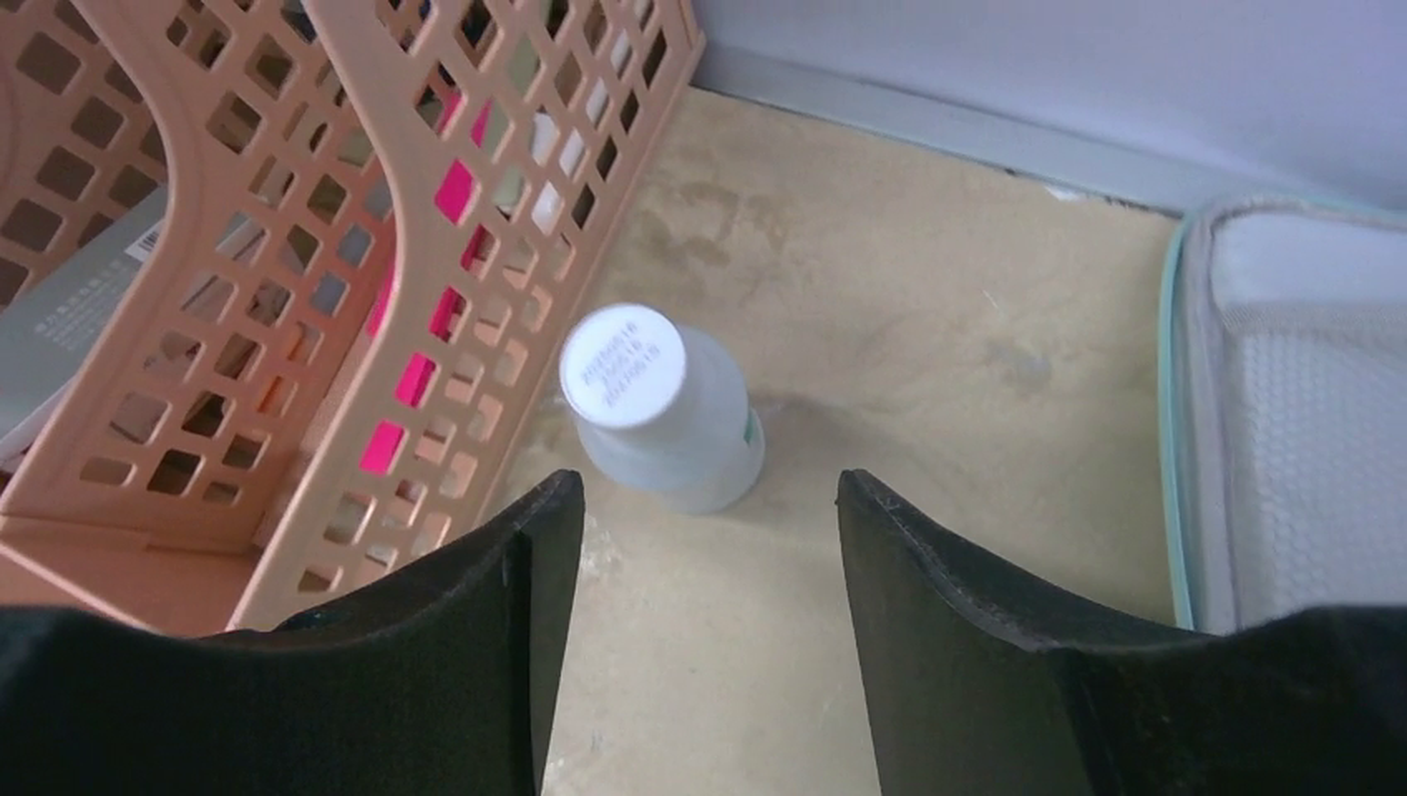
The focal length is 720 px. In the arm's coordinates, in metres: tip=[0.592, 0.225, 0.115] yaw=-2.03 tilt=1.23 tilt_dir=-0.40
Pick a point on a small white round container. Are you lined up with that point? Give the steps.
Small white round container: at (652, 377)
Spot straight below the gripper: (759, 547)
Offset right in the image ≈ -0.011 m
Offset up in the image ≈ 0.022 m
Image right, in the arm's axes = (cos(yaw), sin(yaw)) = (cos(-2.03), sin(-2.03)) = (-0.443, -0.896)
Image up, in the arm's axes = (-sin(yaw), cos(yaw)) = (0.896, -0.443)
Move = offset right × image right + offset up × image up = -0.011 × (-0.443, -0.896) + 0.022 × (0.896, -0.443) = (0.025, 0.000) m
New position = tip + move = (0.592, 0.225) + (0.025, 0.000) = (0.617, 0.225) m
Distance to move = √(0.025² + 0.000²) = 0.025 m
Lined up (within 0.02 m)? 0.025 ≥ 0.02, so no
